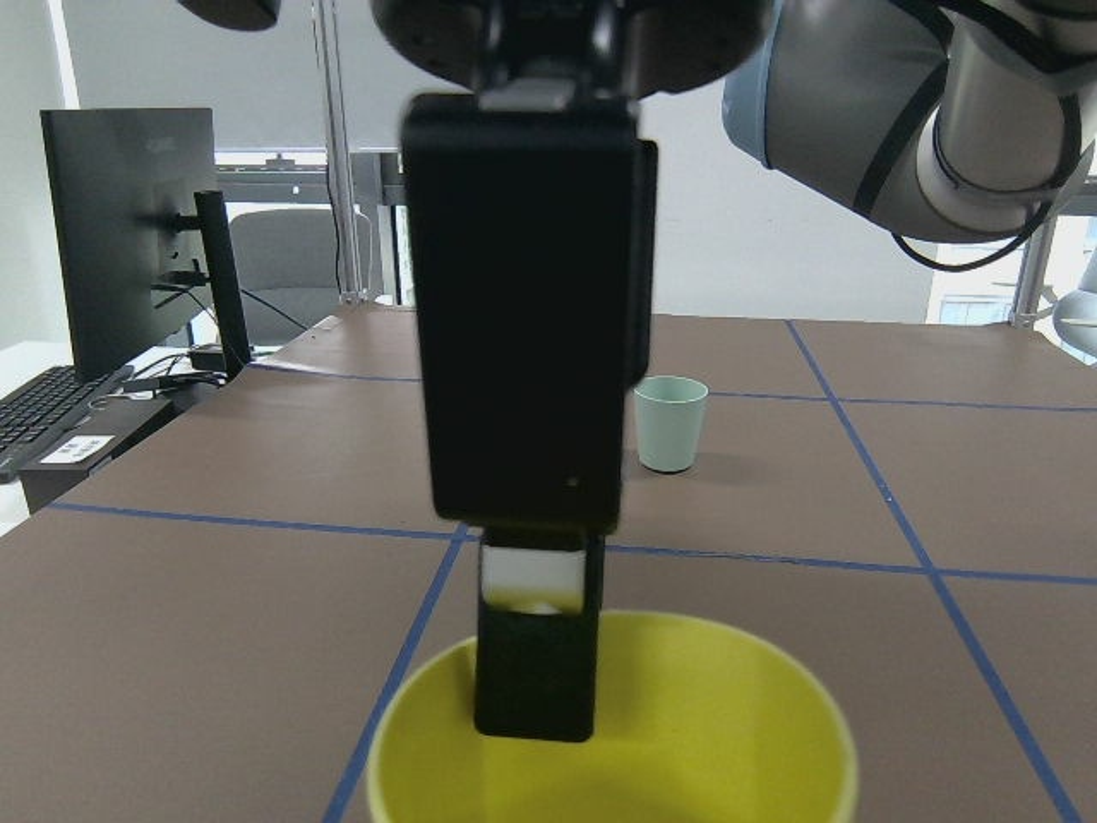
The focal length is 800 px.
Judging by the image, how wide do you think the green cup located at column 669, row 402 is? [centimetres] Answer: 6.6 cm
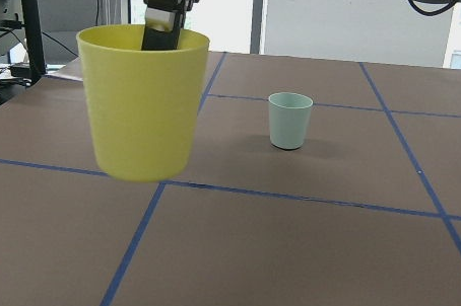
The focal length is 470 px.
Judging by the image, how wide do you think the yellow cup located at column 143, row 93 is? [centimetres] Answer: 6.5 cm
